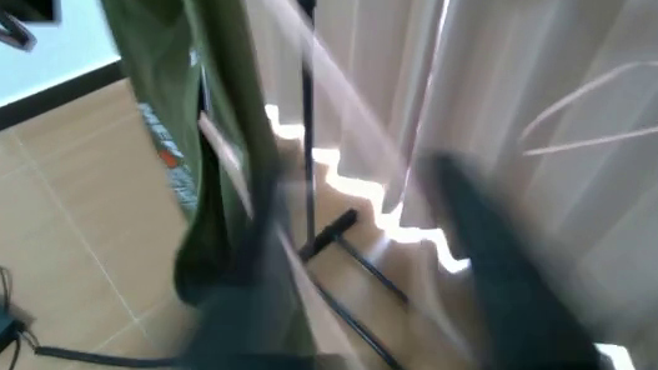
**Question:** In the actual world, point (165,223) is how far from point (527,143)? A rough figure will do.
**Answer:** My estimate is 104cm.

**Question:** quick check: point (60,259) or point (633,3) closer to cam?
**Answer:** That would be point (633,3).

**Question:** distance point (108,301) and point (633,3)
A rough figure will do.
**Answer:** I get 133cm.

